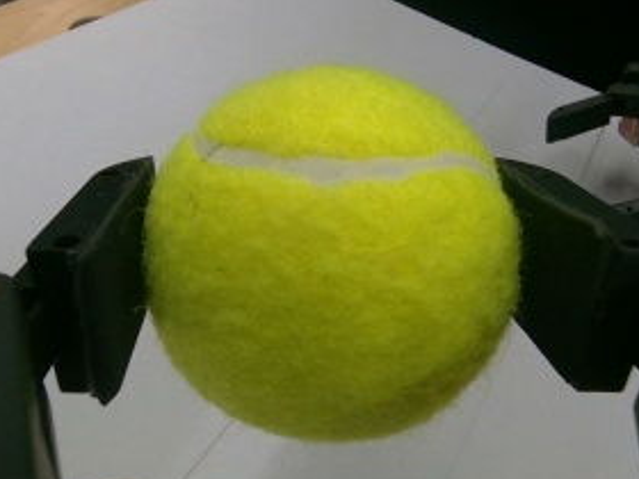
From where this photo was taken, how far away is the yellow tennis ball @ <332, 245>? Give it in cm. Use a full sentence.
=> The range from the camera to the yellow tennis ball @ <332, 245> is 6.0 centimetres.
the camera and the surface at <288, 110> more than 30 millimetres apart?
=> yes
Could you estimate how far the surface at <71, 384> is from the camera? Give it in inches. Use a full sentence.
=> In camera coordinates, the surface at <71, 384> has a depth of 3.0 inches.
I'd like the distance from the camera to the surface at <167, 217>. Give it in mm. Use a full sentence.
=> The surface at <167, 217> sits 68 millimetres from the camera.
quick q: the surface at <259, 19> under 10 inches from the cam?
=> no
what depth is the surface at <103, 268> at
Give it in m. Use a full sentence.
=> The range from the camera to the surface at <103, 268> is 0.073 metres.
